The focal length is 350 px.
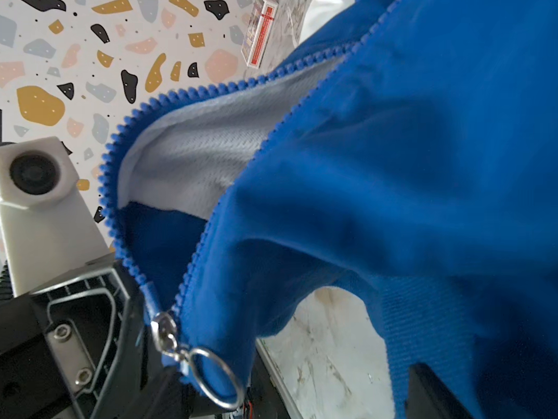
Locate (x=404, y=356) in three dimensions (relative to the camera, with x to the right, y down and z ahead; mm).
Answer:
(40, 43, 112)

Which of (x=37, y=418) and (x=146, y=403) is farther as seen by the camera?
(x=37, y=418)

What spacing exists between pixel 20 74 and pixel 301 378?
57.5cm

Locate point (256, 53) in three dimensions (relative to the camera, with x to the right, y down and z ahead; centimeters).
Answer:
(-3.2, -21.2, 49.4)

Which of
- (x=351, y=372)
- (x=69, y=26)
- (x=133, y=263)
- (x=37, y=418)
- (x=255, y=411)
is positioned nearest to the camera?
(x=133, y=263)

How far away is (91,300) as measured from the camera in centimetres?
16.6

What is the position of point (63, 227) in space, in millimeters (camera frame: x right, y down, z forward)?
(-117, 8, 197)

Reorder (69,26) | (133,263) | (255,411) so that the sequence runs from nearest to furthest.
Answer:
(133,263)
(255,411)
(69,26)

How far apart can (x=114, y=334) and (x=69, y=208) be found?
0.091 m

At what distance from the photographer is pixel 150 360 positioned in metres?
0.152

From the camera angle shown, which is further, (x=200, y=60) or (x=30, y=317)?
(x=200, y=60)

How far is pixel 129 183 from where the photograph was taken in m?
0.109

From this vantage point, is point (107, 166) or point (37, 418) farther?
point (37, 418)

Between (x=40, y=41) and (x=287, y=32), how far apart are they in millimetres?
397

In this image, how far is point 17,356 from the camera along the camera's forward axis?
16.4 cm

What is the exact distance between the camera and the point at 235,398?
0.316 ft

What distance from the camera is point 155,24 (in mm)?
579

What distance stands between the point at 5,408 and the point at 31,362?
0.056 feet

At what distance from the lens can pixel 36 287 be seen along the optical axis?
0.189 m

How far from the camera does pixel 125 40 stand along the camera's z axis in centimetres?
57.1

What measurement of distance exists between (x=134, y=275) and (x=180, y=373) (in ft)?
0.113

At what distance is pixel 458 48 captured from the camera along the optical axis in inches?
2.75

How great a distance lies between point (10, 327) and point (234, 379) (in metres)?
0.128
